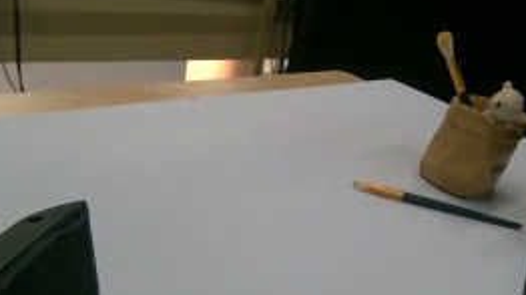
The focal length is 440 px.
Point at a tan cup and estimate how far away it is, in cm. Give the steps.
Pixel: (470, 149)
Edges: (439, 128), (507, 163)
Size in pixels = sqrt((507 - 439)^2 + (163 - 128)^2) = 76 px
Real size: about 6.8 cm
Distance = focal length * real size / size in pixels = 440 * 6.8 / 76 = 39.4 cm
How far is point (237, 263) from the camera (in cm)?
26.8
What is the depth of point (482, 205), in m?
0.404
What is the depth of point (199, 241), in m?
0.277
